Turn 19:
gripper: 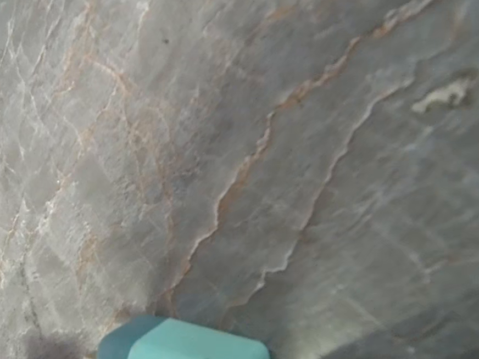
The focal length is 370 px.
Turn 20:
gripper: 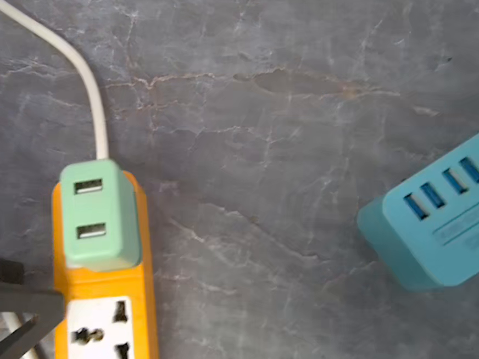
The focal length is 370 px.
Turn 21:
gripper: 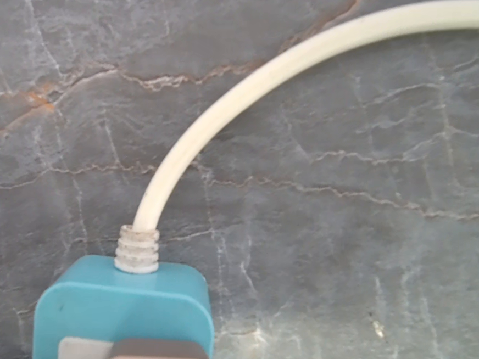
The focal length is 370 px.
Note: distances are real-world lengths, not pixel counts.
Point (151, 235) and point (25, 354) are 0.07 m apart.
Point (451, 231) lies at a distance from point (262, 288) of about 0.06 m.
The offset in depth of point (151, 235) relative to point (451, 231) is -0.03 m.
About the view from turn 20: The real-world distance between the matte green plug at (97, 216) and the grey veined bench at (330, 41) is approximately 0.19 m.
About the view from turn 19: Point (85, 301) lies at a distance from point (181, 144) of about 0.07 m.
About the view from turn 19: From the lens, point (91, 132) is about 0.13 m away.
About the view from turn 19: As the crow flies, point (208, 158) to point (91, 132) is 0.05 m.
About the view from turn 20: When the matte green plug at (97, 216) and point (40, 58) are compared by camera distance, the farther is point (40, 58).
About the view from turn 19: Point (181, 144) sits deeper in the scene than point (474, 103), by 0.03 m.
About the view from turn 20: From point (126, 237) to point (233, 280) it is 0.08 m.
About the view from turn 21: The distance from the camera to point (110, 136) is 0.12 m.
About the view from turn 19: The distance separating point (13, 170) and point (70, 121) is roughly 0.04 m.
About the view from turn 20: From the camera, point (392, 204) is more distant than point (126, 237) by 0.05 m.
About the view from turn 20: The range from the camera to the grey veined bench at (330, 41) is 0.26 m.
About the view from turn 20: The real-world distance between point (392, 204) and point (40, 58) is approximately 0.24 m.
